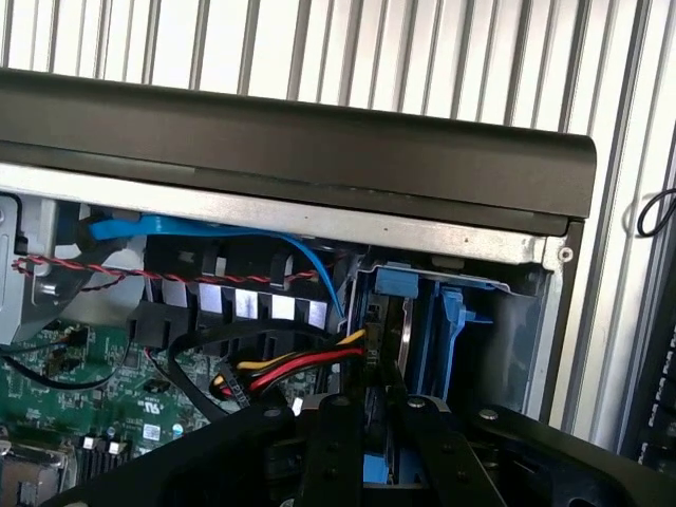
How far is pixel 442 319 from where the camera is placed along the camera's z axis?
0.194 meters

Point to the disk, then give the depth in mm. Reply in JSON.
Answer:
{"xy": [405, 333], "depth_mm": 169}

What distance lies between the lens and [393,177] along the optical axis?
144 mm

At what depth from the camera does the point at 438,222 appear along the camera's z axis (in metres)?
0.146

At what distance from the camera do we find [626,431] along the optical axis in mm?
302

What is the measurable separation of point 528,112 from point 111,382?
38.2cm

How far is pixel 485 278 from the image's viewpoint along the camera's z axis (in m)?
0.160

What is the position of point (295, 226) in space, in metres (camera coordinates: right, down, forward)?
(-0.015, -0.011, 0.150)

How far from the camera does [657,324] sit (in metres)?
0.295

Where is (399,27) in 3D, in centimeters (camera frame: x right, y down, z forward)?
(4.7, -17.5, 31.3)

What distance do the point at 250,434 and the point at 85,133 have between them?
0.130m

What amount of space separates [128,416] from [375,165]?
29.8 centimetres

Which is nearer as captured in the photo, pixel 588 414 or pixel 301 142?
pixel 301 142

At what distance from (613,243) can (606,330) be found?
6.5cm

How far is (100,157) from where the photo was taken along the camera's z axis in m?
0.156

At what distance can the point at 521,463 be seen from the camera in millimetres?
94

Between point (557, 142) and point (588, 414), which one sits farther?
point (588, 414)

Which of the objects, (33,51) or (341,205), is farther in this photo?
(33,51)
